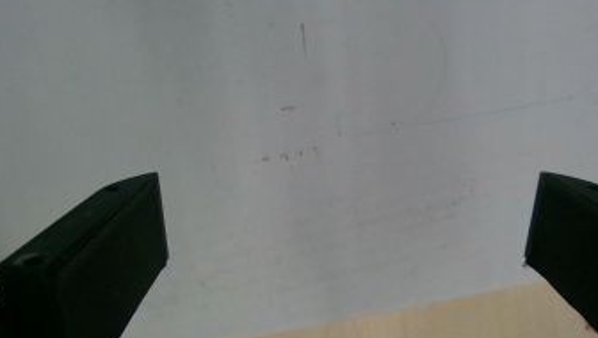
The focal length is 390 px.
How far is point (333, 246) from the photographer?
0.796ft

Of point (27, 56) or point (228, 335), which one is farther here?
point (228, 335)

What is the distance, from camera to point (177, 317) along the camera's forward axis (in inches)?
9.60

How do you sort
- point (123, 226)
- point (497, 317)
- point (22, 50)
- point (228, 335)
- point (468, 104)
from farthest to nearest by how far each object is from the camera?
1. point (497, 317)
2. point (228, 335)
3. point (468, 104)
4. point (22, 50)
5. point (123, 226)

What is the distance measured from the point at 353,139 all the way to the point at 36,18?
17.7 cm

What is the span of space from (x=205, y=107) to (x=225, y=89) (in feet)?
0.05

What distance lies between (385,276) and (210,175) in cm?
12.9

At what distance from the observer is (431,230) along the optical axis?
247mm

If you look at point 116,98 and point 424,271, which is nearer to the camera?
point 116,98

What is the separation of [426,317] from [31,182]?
262 millimetres

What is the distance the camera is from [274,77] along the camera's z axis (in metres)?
0.21

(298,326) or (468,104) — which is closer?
(468,104)

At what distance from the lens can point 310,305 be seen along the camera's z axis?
9.87 inches

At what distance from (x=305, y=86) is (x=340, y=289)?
5.14 inches

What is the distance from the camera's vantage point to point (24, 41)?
0.653 feet

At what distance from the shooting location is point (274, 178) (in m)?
0.23

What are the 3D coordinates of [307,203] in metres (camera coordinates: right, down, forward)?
(0.005, 0.021, 0.234)

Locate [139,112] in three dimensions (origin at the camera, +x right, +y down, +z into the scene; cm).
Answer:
(-8.6, -3.1, 21.2)

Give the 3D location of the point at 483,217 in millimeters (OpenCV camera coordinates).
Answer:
(120, 32, 248)

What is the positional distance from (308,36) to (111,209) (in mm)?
162

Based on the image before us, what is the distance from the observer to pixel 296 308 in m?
0.25

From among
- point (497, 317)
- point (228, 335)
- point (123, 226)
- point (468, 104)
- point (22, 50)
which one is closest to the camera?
point (123, 226)

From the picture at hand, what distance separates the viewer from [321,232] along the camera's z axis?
0.786ft
